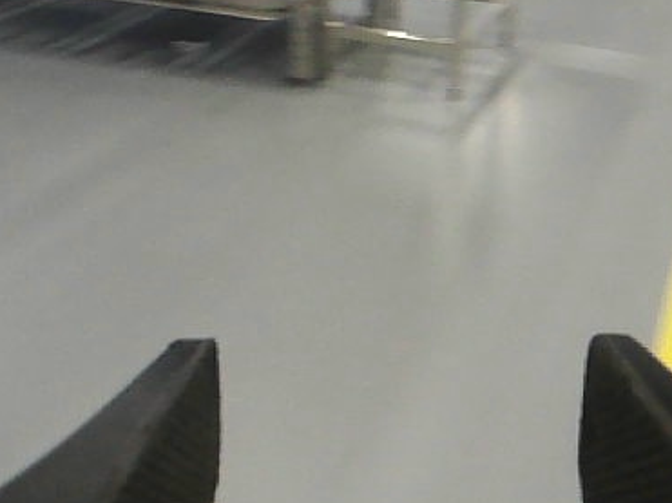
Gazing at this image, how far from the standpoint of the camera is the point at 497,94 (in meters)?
2.889

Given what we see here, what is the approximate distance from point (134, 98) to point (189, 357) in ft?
9.680

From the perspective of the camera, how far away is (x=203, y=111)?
2.844 meters

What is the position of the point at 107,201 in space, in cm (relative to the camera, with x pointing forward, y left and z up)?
(235.6, 58.4, 13.1)

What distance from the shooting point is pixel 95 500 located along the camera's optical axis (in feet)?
0.267

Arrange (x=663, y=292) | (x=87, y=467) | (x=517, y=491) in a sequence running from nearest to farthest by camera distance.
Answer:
(x=87, y=467), (x=517, y=491), (x=663, y=292)

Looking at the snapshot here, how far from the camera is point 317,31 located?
295.8 centimetres

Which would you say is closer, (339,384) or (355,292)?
(339,384)

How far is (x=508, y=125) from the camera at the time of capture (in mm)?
2680

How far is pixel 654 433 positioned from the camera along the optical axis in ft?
0.303

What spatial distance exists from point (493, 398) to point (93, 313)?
853 millimetres

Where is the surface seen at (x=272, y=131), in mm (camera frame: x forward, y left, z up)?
(2707, 191, 365)

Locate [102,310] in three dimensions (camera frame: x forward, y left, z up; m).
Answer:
(1.947, 0.488, -0.121)

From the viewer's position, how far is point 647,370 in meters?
0.105

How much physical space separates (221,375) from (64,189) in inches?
36.64

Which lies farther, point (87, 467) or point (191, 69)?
point (191, 69)

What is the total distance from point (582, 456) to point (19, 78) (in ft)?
10.726

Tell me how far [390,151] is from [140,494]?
249.7cm

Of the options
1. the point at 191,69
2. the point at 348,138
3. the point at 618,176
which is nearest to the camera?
the point at 618,176

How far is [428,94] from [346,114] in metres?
0.304

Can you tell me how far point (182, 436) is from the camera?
0.335ft

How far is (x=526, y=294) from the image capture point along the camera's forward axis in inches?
76.13

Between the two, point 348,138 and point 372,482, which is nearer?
point 372,482
